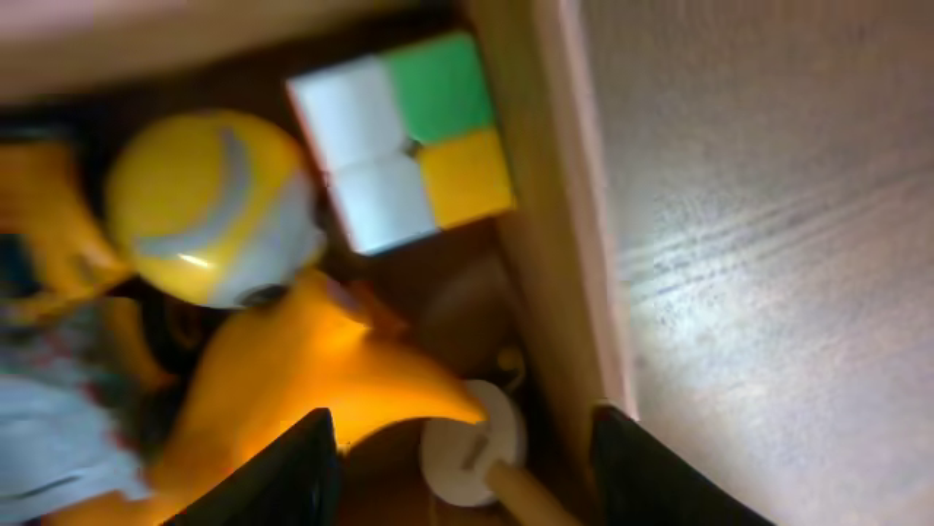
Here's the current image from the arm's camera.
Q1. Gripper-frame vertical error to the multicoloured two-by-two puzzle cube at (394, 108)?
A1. It's 0.054 meters up.

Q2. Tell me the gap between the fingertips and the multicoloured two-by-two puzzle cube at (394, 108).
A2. The gap is 0.084 meters.

